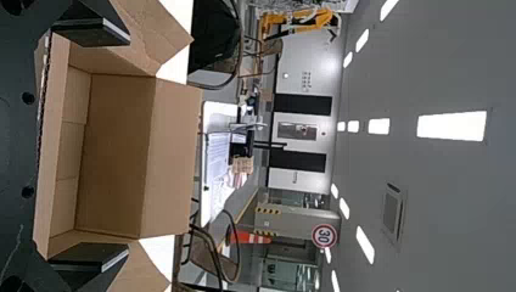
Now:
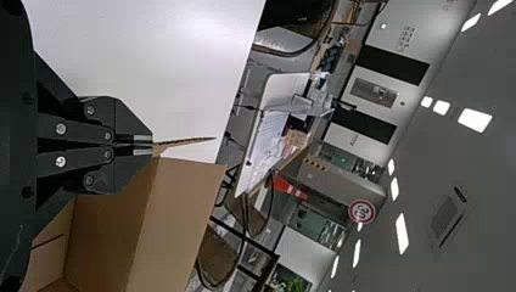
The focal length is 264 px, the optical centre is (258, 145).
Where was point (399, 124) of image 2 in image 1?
[328, 151]
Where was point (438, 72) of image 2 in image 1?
[340, 100]
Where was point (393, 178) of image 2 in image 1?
[340, 199]
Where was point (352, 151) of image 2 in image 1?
[297, 188]
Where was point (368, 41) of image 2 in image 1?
[278, 90]
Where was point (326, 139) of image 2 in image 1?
[270, 184]
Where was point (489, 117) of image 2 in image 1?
[388, 120]
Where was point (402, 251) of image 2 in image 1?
[371, 260]
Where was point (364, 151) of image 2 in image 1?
[307, 185]
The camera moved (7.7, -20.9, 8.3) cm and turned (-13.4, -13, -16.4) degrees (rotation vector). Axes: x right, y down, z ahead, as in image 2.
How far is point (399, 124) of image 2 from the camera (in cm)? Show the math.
Match in image 1: (328, 151)
Lens distortion: small
Corrected for the turn = (328, 151) rotated by (13.4, 13, 16.4) degrees = (402, 118)
Parallax in y = 118 - 124 = -6 px, too small to triangulate
Estimated depth ≈ 904.0 cm
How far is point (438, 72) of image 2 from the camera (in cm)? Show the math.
Match in image 1: (340, 100)
Lens distortion: small
Corrected for the turn = (340, 100) rotated by (13.4, 13, 16.4) degrees = (441, 64)
Parallax in y = 64 - 72 = -8 px, too small to triangulate
Estimated depth ≈ 821.3 cm
